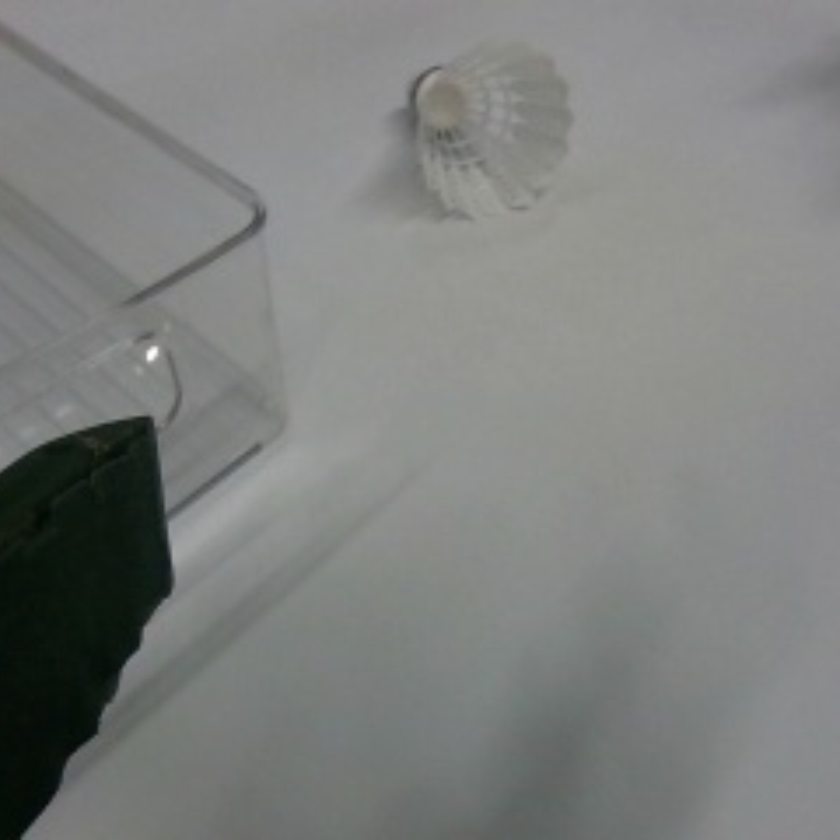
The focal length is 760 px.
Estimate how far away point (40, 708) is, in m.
0.066
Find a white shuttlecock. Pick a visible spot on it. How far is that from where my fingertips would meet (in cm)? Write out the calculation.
Where the fingertips would meet: at (534, 471), depth ≈ 11.4 cm
White shuttlecock: at (491, 113), depth ≈ 30.1 cm
Ahead = object depth − fingertip depth = 30.1 − 11.4 = 18.7 cm
Right of the fingertips ≈ -0.1 cm
Down from the fingertips ≈ -12.9 cm
Straight-line distance = √(ahead² + right² + down²) = √(18.7² + (-0.1)² + (-12.9)²) = 22.7 cm
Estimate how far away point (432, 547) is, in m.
0.210
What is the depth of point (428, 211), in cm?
29.9
